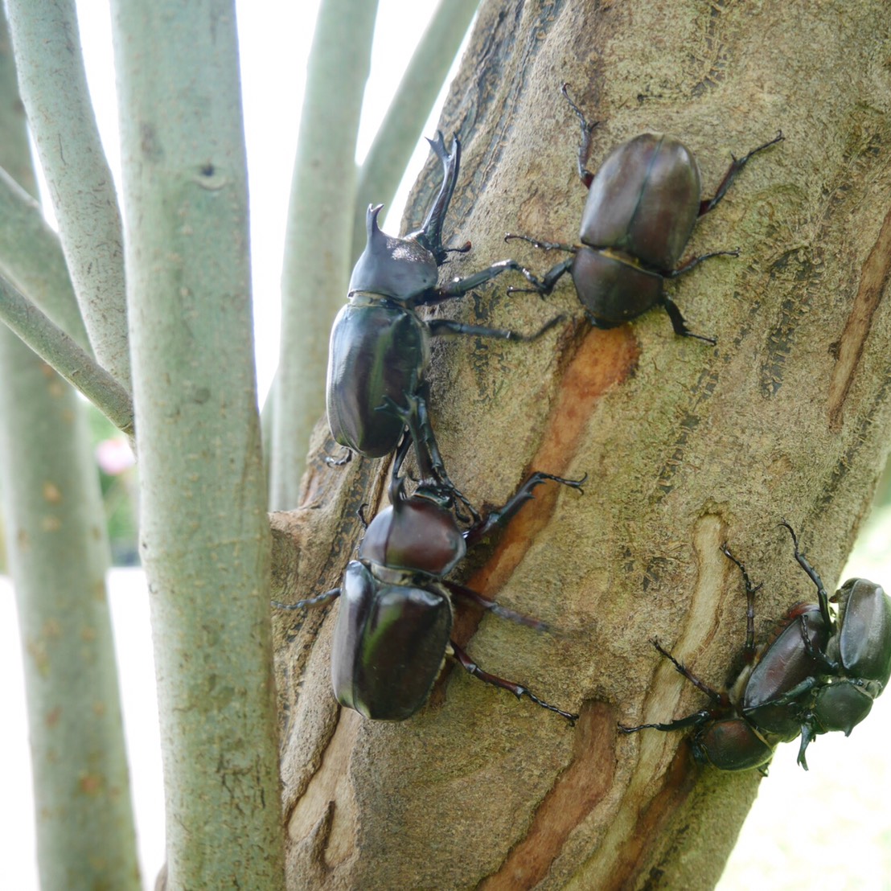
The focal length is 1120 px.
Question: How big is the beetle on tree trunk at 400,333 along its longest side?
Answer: 70 millimeters

